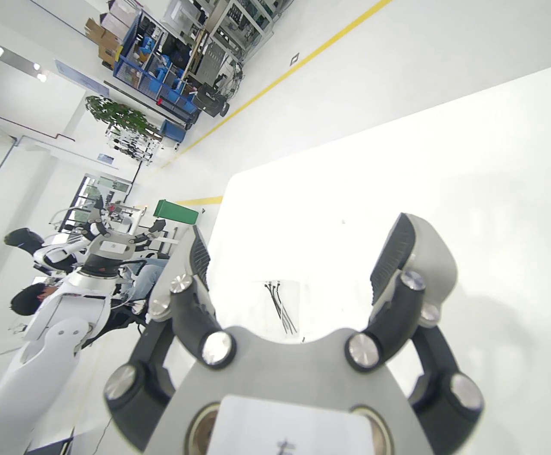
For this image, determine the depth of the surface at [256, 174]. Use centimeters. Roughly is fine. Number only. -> 61
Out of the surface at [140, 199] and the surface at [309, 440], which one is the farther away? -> surface at [140, 199]
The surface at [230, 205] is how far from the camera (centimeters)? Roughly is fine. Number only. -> 67
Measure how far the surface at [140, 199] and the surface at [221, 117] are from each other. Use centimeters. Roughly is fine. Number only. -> 395
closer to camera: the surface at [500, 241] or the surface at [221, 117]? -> surface at [500, 241]
